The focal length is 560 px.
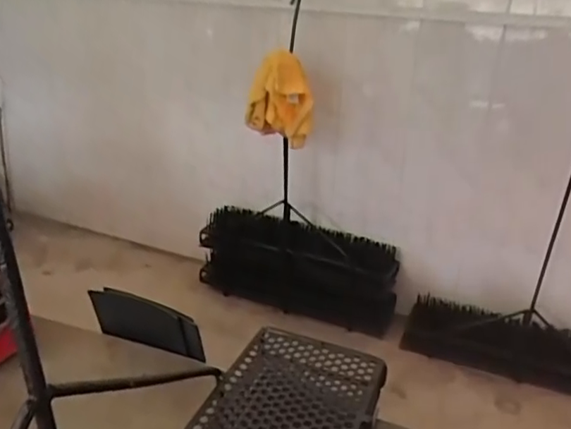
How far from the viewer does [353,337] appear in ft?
5.42

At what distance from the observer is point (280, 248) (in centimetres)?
170.4

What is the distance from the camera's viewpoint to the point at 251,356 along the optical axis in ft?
1.96

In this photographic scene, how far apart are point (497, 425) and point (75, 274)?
1.36 meters

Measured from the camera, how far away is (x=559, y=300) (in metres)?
1.56

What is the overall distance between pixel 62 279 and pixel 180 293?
40.2 centimetres

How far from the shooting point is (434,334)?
1633 mm

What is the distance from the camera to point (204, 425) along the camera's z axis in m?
0.51

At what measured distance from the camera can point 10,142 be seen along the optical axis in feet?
7.65

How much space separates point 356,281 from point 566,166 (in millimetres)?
644

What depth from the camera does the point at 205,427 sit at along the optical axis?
503 millimetres

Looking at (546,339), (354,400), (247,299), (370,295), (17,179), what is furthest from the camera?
(17,179)

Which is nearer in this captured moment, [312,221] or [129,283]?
[312,221]

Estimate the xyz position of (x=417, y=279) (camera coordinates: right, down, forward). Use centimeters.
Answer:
(41.6, 20.3, 177.6)

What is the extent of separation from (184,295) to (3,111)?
1.14 meters

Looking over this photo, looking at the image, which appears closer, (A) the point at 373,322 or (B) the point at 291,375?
(B) the point at 291,375

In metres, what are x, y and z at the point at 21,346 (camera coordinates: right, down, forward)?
(-0.143, 0.071, 0.305)

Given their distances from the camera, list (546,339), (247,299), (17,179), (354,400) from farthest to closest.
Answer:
(17,179)
(247,299)
(546,339)
(354,400)

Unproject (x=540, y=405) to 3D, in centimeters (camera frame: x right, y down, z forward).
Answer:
(64.2, 48.0, 142.3)

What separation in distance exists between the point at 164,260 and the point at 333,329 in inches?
28.08

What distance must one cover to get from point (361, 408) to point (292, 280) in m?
1.22

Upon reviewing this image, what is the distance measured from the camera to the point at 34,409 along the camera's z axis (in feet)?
1.04
